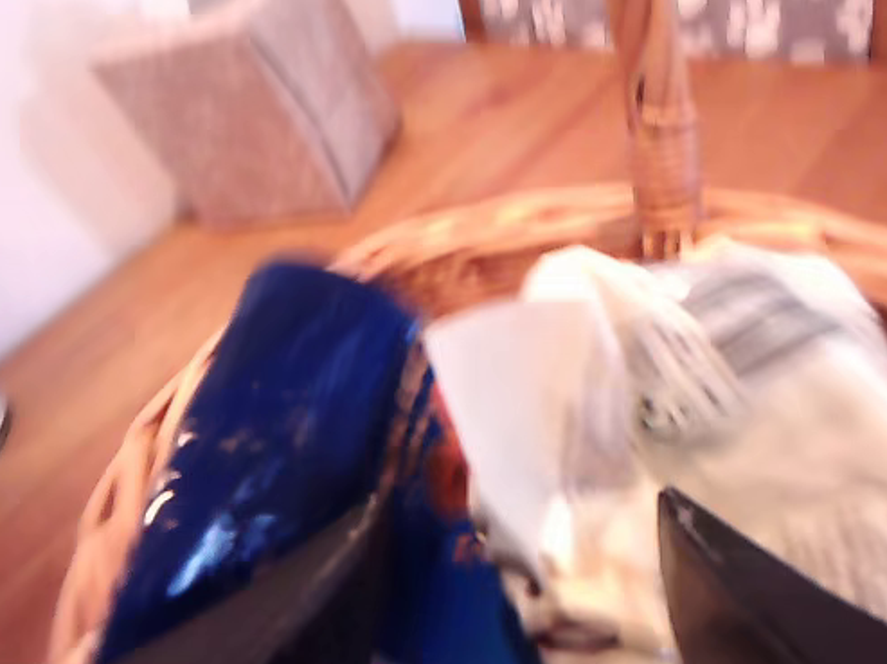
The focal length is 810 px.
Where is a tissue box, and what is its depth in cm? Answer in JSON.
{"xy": [258, 98], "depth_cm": 42.8}
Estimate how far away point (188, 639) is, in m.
0.089
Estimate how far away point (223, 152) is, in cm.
46.5
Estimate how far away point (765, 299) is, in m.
0.131
